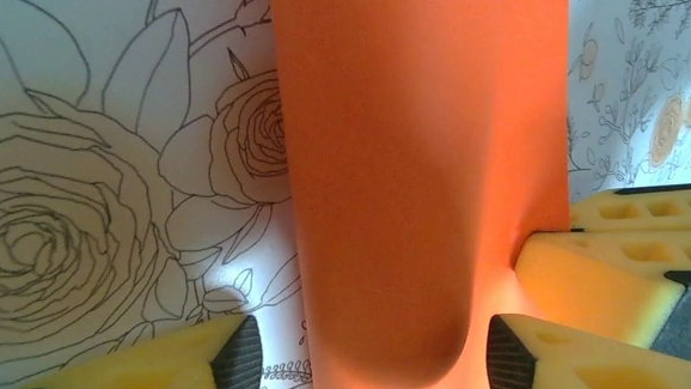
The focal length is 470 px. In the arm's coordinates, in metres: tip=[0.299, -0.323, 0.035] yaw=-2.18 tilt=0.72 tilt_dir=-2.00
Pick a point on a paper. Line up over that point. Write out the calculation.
Paper: pixel (421, 117)
Going straight down, the gripper lands at: (372, 333)
Gap right in the picture ≈ 0.009 m
Gap up in the picture ≈ 0.044 m
Picture right, in the arm's axes = (cos(yaw), sin(yaw)) = (cos(-2.18), sin(-2.18)) = (-0.572, -0.820)
Picture up, in the arm's axes = (-sin(yaw), cos(yaw)) = (0.820, -0.572)
Move = gap right · picture right + gap up · picture up = 0.009 · (-0.572, -0.820) + 0.044 · (0.820, -0.572) = (0.031, -0.033) m
Target = tip + move = (0.299, -0.323) + (0.031, -0.033) = (0.330, -0.356) m
Length of the move = √(0.031² + (-0.033)²) = 0.045 m
Lined up before moving (within 0.02 m)? 0.045 ≥ 0.02, so no
